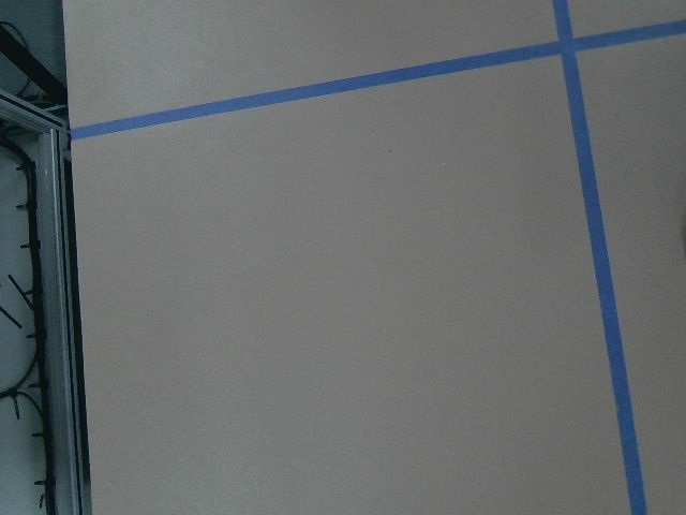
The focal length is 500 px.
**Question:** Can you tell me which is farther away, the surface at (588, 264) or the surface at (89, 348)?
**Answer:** The surface at (89, 348)

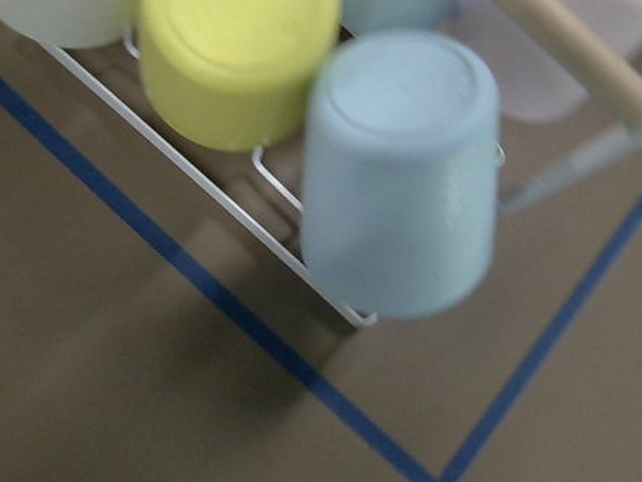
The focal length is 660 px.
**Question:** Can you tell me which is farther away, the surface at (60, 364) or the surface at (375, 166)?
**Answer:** The surface at (60, 364)

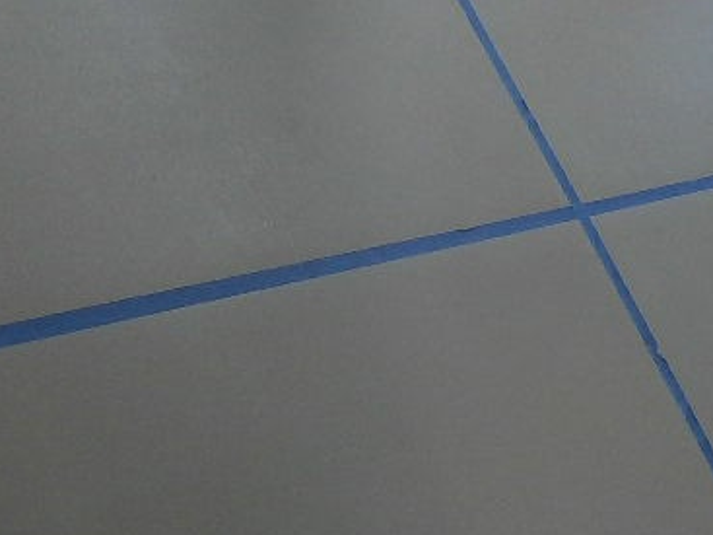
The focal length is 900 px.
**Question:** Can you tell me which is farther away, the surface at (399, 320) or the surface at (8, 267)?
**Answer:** The surface at (399, 320)

